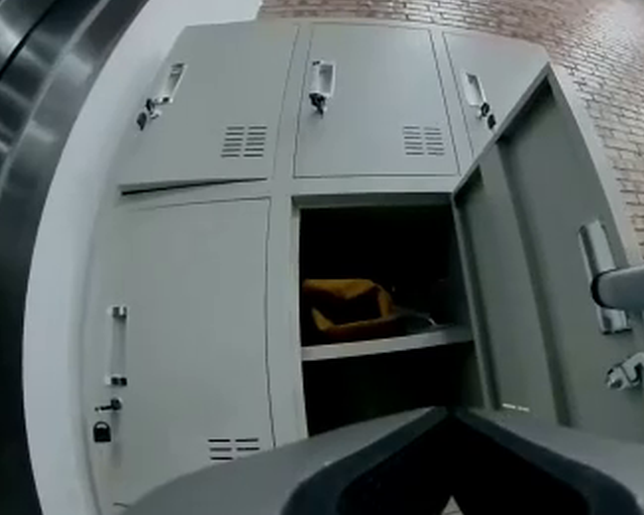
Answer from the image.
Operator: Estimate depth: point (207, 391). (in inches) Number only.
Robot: 14.9
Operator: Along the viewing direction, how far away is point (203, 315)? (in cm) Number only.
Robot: 40.9
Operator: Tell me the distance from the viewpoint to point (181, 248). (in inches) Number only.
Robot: 17.5
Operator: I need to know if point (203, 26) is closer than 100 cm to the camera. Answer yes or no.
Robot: Yes
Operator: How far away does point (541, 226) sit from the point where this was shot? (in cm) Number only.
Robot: 22.4
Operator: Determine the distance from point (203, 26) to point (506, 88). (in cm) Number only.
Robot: 68.6
